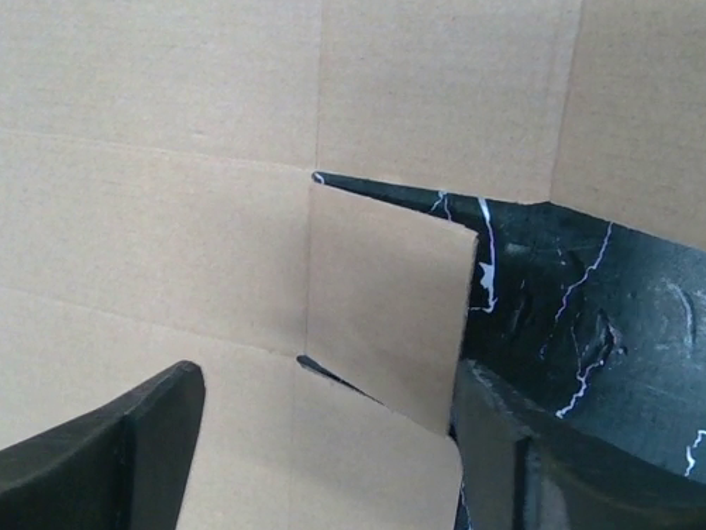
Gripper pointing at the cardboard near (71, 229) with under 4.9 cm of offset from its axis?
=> no
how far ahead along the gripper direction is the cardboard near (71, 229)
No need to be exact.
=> Around 7 cm to go.
